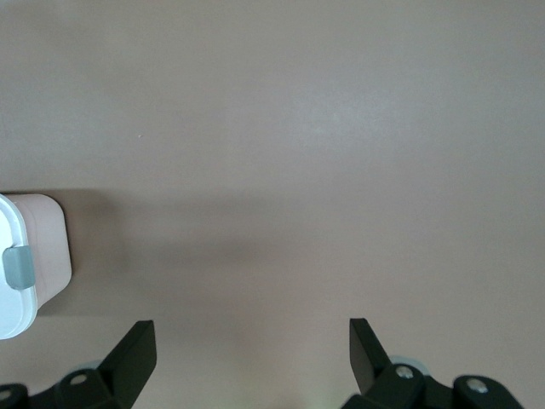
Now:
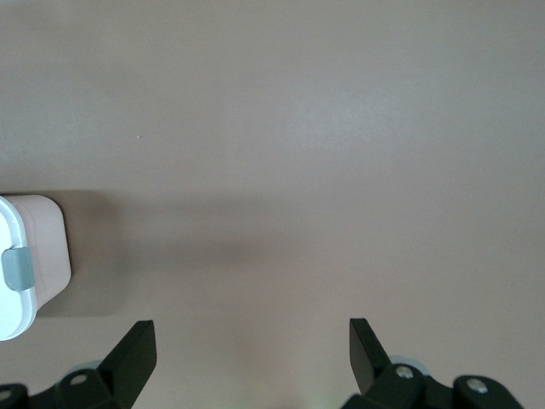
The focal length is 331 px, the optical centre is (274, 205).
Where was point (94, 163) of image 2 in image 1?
[95, 162]
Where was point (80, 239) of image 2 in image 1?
[81, 238]
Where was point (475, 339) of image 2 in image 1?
[475, 339]
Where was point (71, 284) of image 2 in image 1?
[72, 283]
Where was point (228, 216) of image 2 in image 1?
[229, 215]
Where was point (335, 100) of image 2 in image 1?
[336, 99]
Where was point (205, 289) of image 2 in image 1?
[206, 288]
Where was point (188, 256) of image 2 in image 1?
[189, 255]
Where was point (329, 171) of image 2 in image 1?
[330, 171]
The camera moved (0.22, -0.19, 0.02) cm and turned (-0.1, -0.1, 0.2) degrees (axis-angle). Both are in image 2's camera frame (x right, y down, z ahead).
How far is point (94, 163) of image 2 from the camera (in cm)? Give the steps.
Same point in image 1: (95, 162)
Lens distortion: small
Corrected for the turn = (95, 162) rotated by (0.1, 0.1, -0.2) degrees = (96, 162)
Disparity in x = 96 - 94 = 2 px, too small to triangulate
Depth ≈ 61.3 cm
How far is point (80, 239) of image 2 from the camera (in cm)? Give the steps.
Same point in image 1: (81, 238)
Lens distortion: small
Corrected for the turn = (81, 238) rotated by (0.1, 0.1, -0.2) degrees = (82, 238)
Disparity in x = 82 - 80 = 2 px, too small to triangulate
Depth ≈ 63.8 cm
